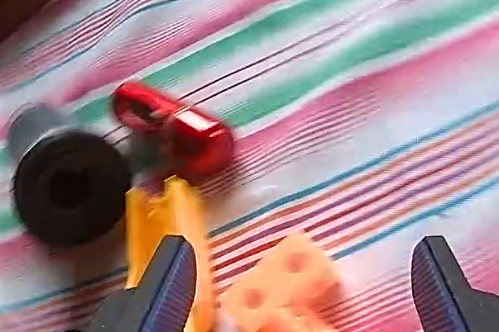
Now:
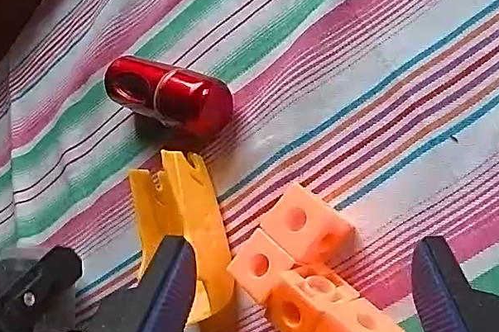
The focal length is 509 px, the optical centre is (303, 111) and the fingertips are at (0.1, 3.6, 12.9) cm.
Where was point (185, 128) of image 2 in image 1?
[183, 161]
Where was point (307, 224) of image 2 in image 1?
[303, 268]
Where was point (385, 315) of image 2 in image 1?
out of view
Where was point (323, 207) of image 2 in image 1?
[320, 255]
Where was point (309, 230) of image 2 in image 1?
[305, 274]
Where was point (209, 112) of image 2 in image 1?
[217, 151]
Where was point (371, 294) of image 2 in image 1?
out of view
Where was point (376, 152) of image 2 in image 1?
[370, 216]
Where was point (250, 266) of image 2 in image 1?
[243, 299]
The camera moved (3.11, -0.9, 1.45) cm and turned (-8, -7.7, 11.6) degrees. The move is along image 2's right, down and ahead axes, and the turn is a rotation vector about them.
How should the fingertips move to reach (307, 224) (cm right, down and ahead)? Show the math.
Match in image 1: (303, 268)
Lens distortion: small
With the camera's turn undone = (303, 268) rotated by (8, 7.7, -11.6) degrees = (394, 185)
Shift in x = 394 - 307 = 87 px
Pixels from centre = 394 - 303 = 91 px
Depth = (focal length · move right - pixels from centre · move ahead) / shift = (509 · 3.11 - 91 · 1.45) / 87 = (1582.99 - 131.95) / 87 = 1451.04 / 87 = 16.7 cm
Right of the camera = (x - centre x) · depth / focal length = (307 - 303) · 16.7 / 509 = 0.1 cm
Down from the camera = (y - centre y) · depth / focal length = (224 - 111) · 16.7 / 509 = 3.7 cm
From the fingertips = (right, down, depth) - fingertips = (0.1, 3.7, 16.7) - (0.1, 3.6, 12.9) = (0.0, 0.1, 3.8) cm
Between the fingers? no
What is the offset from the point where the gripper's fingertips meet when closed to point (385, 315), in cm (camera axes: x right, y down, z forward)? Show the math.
Match in image 1: out of view, so can't triangulate
Depth by eye ≈ 14.9 cm
Right of the camera ≈ 2.6 cm
Down from the camera ≈ 6.4 cm
From the fingertips = (right, down, depth) - fingertips = (2.6, 6.4, 14.9) - (0.1, 3.6, 12.9) = (2.5, 2.8, 2.0) cm
Between the fingers? no
